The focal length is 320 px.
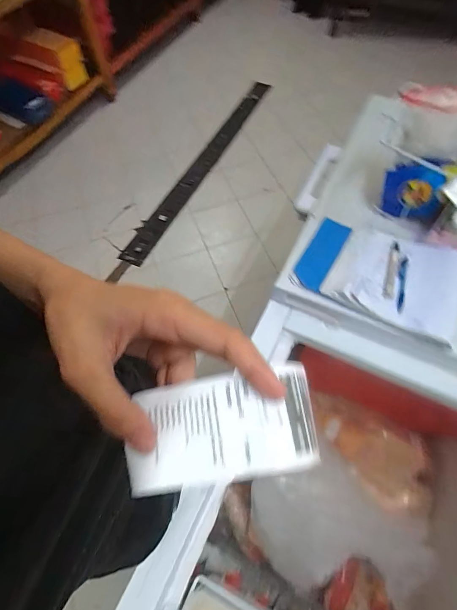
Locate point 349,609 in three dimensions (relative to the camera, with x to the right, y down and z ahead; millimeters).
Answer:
(306, 769, 819)

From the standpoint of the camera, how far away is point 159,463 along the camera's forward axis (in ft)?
0.615

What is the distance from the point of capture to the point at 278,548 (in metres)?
0.759

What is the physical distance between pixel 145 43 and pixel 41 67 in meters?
0.714

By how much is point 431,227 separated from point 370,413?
0.592 meters

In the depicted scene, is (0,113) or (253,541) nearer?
(253,541)

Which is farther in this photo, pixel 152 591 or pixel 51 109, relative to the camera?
pixel 51 109

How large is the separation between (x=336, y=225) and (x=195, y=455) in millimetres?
694

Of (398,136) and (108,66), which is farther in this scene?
(108,66)

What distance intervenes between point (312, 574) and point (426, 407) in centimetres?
60.5

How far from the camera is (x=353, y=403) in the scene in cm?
103.2

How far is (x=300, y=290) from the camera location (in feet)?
2.226

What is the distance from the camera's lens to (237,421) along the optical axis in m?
0.191

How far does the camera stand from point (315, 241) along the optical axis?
2.551 feet

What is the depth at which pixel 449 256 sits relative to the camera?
2.183ft

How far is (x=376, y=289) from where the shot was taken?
645mm

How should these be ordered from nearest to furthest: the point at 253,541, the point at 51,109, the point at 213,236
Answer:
the point at 253,541 < the point at 213,236 < the point at 51,109

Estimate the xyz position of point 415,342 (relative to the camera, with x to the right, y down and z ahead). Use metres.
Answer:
(0.359, 0.072, 0.622)

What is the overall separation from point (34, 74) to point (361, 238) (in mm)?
2537

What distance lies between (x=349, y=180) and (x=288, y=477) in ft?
2.514

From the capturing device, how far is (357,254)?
2.384ft

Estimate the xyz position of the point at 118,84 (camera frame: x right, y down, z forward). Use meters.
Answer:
(-0.783, -1.565, 2.307)

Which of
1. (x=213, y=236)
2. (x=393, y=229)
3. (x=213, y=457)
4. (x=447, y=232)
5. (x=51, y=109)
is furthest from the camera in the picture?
(x=51, y=109)
